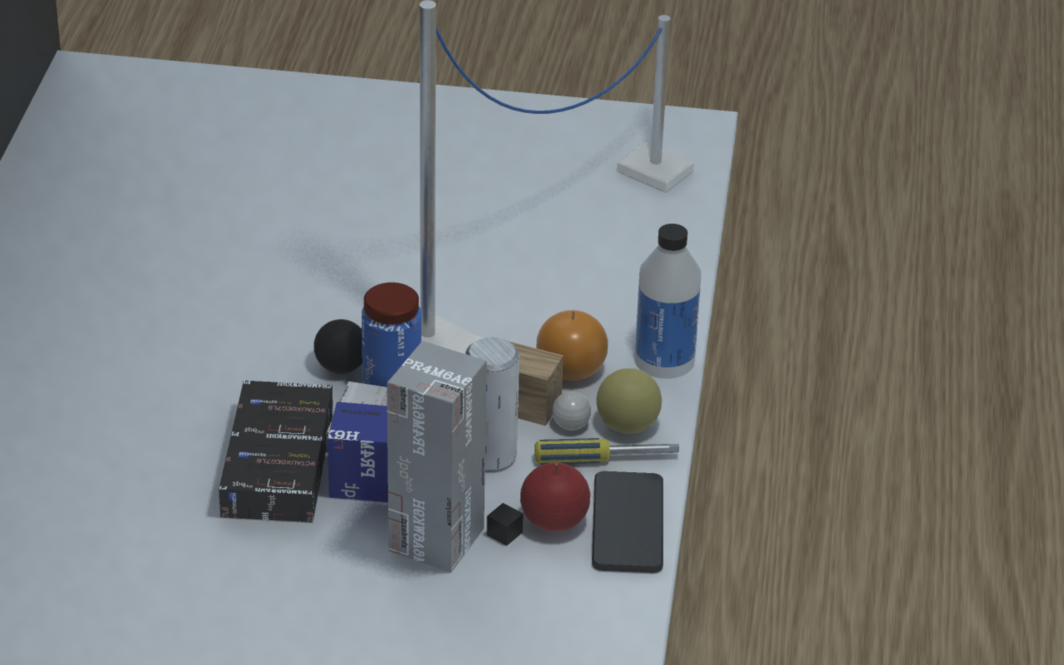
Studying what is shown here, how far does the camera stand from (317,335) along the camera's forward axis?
9.380 ft

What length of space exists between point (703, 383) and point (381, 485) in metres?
1.638

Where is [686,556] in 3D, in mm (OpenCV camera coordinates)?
(222, 322, 3965)

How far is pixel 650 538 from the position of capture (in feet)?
8.762

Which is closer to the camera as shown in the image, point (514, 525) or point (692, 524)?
point (514, 525)

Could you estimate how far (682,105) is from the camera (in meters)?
4.922

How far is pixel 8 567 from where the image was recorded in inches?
103.50

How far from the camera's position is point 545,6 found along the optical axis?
17.022ft

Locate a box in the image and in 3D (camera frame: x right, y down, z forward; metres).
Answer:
(436, 455), at (-0.088, 0.114, 2.556)

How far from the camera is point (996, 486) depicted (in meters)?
4.105

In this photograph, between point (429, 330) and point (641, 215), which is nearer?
point (429, 330)

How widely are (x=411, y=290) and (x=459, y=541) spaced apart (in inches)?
11.97

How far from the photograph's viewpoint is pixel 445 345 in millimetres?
2896

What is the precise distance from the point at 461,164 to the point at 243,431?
0.580m

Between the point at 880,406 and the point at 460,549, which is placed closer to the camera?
the point at 460,549

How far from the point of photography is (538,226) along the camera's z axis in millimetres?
3099

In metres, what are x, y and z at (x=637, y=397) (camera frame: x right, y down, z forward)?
(0.106, 0.066, 2.767)

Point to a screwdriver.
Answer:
(591, 450)

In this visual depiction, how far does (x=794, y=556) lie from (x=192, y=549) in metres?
1.498
